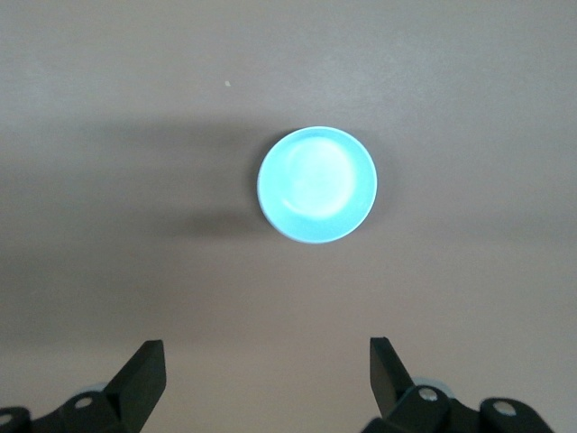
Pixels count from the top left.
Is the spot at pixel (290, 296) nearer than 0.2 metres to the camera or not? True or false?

false

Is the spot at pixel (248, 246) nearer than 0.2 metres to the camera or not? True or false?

false

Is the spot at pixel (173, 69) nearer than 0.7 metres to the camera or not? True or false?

true

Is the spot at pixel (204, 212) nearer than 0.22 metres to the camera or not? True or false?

false

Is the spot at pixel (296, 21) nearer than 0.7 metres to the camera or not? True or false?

true

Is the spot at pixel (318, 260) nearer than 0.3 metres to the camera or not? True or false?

false

